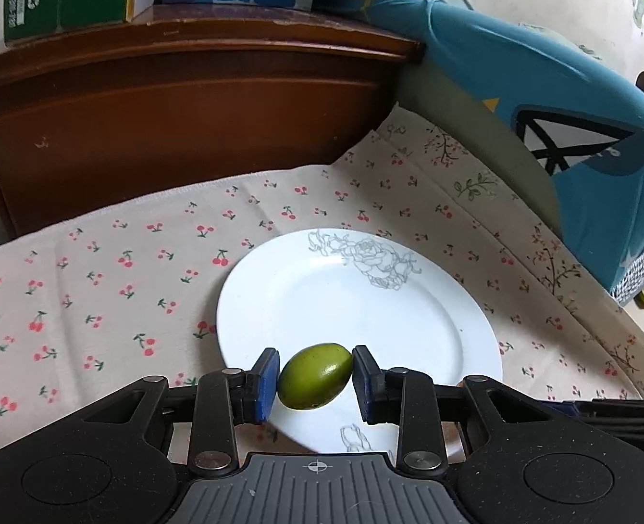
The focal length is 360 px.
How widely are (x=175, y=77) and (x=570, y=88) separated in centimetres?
33.9

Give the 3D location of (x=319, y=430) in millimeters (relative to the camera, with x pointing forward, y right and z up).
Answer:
(179, -1, -91)

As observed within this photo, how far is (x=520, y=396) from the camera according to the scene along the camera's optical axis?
0.08 meters

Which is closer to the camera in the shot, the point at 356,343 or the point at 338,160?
the point at 356,343

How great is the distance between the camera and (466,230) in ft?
1.09

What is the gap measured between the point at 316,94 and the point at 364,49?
0.07m

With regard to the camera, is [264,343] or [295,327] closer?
[264,343]

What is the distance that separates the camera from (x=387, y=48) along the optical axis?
0.33m

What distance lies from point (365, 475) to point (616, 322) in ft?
1.01

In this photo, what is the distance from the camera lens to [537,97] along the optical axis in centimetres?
24.8

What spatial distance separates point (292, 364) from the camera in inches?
5.38

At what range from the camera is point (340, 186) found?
38.5 centimetres

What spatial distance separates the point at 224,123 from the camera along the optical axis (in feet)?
1.08

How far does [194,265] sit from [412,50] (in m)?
0.32

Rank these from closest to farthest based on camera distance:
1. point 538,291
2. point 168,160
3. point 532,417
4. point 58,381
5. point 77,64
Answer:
point 532,417 → point 58,381 → point 77,64 → point 538,291 → point 168,160

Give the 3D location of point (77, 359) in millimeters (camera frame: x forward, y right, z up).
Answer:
(185, -157, -62)

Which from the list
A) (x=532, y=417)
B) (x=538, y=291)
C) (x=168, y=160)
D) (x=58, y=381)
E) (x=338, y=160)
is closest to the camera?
(x=532, y=417)

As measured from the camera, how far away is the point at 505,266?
0.31m

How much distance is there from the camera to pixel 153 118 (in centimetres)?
28.7

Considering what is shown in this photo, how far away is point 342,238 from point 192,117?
0.604 ft

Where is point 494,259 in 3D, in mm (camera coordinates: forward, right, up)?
(316, 166, 3)

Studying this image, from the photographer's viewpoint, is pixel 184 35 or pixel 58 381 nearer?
pixel 58 381

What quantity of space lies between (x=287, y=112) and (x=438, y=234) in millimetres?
200
